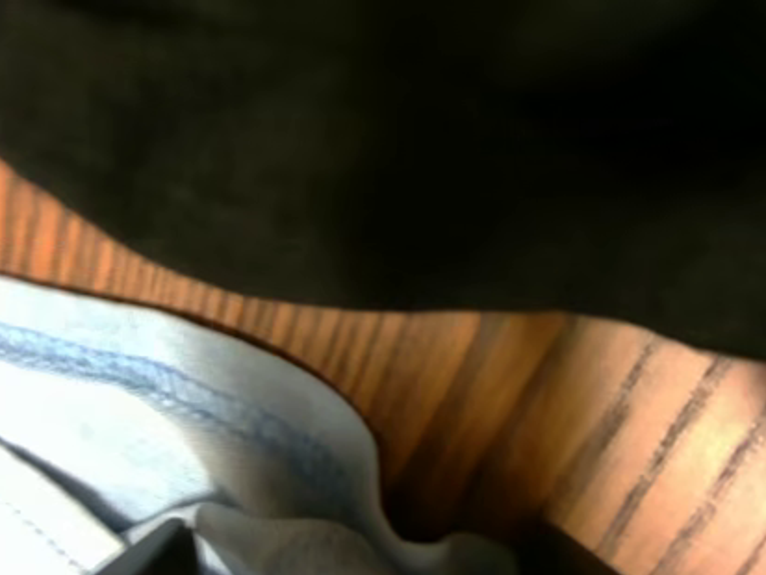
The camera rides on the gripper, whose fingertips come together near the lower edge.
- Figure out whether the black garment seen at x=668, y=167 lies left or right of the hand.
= right
